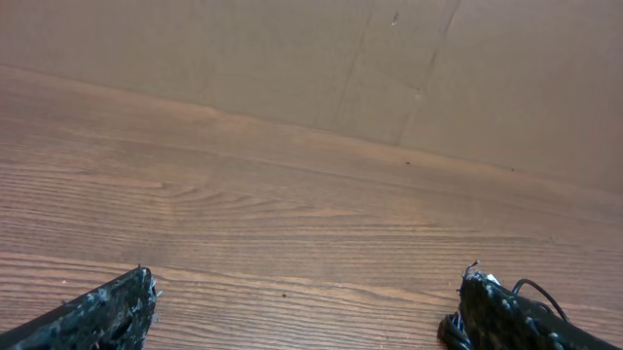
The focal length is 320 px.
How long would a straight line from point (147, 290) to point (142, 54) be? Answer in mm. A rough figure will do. About 547 millimetres.
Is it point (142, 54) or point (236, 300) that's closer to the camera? Point (236, 300) is closer to the camera.
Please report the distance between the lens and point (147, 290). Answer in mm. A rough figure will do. It's about 91 millimetres away.
